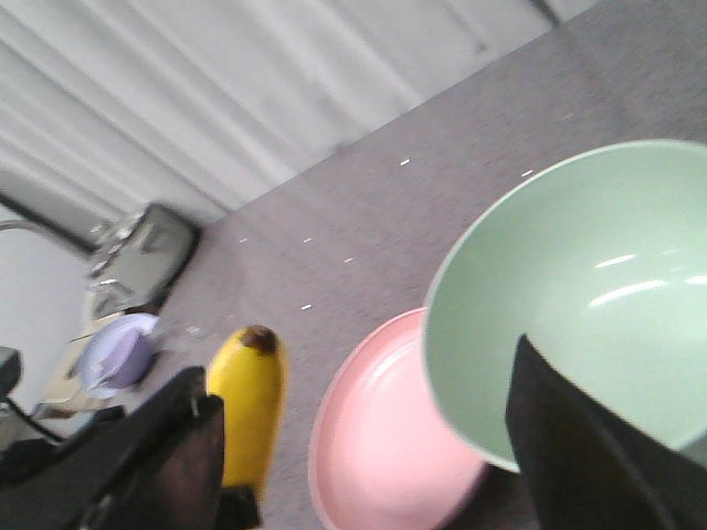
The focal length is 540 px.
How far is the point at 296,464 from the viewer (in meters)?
0.526

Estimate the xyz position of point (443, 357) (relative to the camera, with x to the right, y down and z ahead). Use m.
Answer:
(0.058, 0.065, 0.336)

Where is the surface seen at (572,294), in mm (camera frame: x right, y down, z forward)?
(150, 28, 368)

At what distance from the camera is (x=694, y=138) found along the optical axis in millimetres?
408

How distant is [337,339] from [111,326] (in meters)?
0.986

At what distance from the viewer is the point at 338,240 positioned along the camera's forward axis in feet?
2.504

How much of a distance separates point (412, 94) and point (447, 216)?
1.021 ft

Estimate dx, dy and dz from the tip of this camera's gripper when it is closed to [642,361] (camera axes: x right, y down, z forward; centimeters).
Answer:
(16.8, 3.2, 20.5)

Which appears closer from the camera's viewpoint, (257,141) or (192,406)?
(192,406)

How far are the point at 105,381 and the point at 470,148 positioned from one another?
81.5 centimetres

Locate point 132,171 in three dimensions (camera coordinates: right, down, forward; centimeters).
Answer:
(-49.9, -18.5, 125.3)

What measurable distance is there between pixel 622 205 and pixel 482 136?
326 millimetres

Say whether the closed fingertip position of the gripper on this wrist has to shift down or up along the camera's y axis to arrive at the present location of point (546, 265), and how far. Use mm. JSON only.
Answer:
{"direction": "up", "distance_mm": 23}

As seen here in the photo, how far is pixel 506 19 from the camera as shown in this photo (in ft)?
2.244

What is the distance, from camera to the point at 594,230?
0.353 metres

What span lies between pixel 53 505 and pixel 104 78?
1.087m

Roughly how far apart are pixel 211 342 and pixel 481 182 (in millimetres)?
523

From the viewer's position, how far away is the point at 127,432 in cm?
8.6

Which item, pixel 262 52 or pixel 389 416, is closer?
pixel 389 416

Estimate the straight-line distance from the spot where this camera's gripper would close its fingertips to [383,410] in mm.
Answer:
375

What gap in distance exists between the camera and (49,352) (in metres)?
1.803

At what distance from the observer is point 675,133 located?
0.424 metres

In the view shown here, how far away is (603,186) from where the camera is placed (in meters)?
0.334

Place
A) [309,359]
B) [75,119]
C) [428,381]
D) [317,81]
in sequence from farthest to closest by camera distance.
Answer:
[75,119]
[317,81]
[309,359]
[428,381]

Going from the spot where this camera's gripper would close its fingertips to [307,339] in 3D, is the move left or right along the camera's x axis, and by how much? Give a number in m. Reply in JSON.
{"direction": "left", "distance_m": 0.054}

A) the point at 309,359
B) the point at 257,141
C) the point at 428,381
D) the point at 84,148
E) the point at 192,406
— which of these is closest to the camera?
the point at 192,406

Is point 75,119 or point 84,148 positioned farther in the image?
point 84,148
